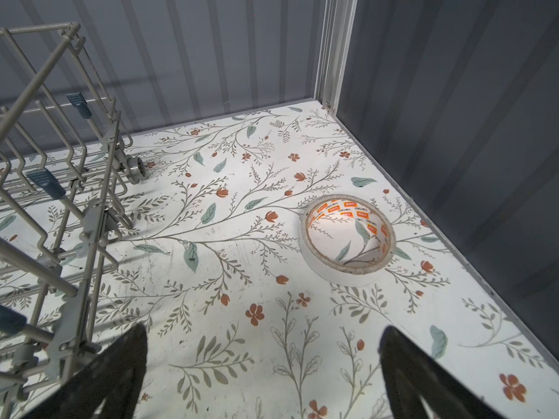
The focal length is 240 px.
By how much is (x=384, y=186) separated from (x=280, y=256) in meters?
0.166

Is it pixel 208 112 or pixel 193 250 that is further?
pixel 208 112

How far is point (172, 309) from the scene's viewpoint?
0.213 metres

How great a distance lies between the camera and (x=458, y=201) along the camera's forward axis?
29.0 cm

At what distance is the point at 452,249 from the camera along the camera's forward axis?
1.019 feet

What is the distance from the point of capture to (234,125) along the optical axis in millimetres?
397

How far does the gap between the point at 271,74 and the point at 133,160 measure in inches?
11.24

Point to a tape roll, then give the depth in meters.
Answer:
[347,241], 0.262 meters

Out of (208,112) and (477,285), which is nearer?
(477,285)

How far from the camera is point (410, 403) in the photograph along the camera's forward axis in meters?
0.086

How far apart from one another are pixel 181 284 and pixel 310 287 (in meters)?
0.126

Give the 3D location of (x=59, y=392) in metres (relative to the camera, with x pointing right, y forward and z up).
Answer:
(-0.057, 0.058, -0.045)

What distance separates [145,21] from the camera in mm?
316

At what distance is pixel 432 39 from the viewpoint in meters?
0.269

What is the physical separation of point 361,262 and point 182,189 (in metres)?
0.233

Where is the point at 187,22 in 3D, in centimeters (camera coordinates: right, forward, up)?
(-13.8, 33.5, 26.0)

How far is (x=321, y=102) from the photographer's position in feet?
1.593

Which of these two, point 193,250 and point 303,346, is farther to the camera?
point 193,250
